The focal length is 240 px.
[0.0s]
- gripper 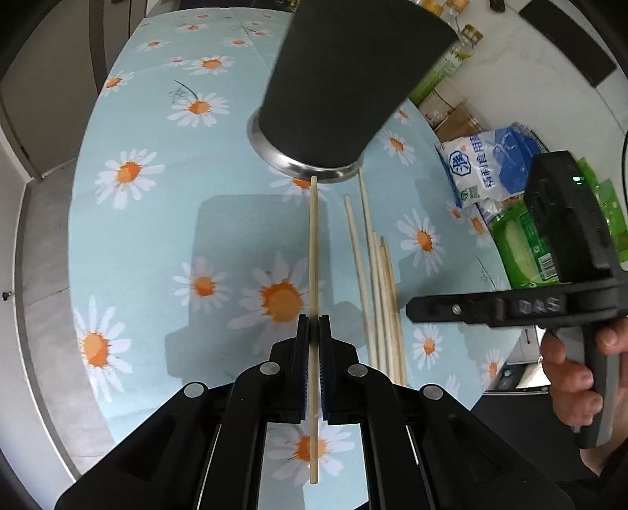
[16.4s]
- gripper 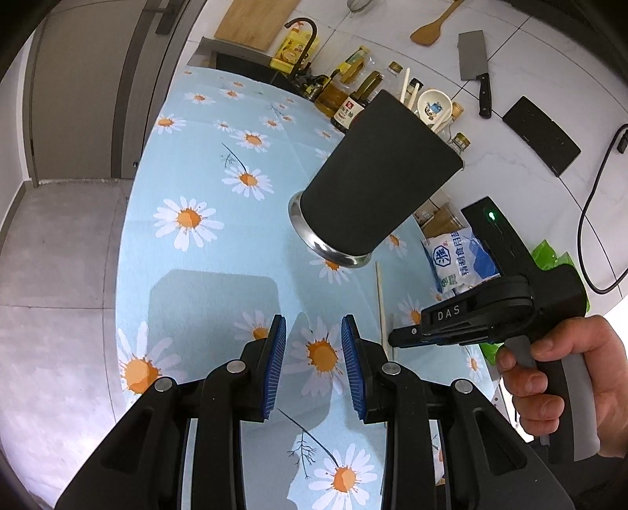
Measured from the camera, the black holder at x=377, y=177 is 7.5 inches away.
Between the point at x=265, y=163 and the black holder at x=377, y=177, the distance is 6.7 inches.
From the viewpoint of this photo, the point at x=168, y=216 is 6.9 inches away.
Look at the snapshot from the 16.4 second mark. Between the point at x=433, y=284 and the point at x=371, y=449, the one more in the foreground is the point at x=371, y=449.
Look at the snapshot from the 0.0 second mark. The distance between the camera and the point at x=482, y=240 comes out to 10.9 inches.
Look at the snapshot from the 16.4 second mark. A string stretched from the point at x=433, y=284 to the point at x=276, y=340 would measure 13.1 inches.
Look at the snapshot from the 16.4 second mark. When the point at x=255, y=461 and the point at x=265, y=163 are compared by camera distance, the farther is the point at x=265, y=163.
